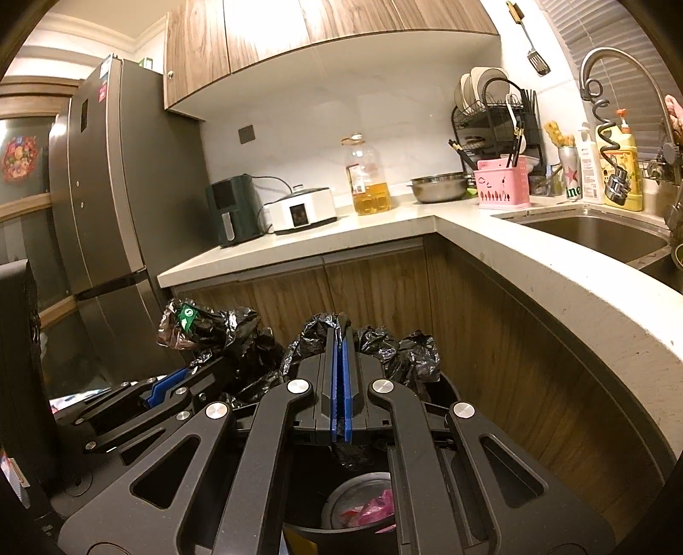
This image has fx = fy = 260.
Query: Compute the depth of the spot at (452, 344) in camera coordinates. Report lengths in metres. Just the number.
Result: 0.734
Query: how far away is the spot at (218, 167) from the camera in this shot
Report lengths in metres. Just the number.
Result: 1.212
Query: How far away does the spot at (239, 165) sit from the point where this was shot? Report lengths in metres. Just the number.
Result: 1.201
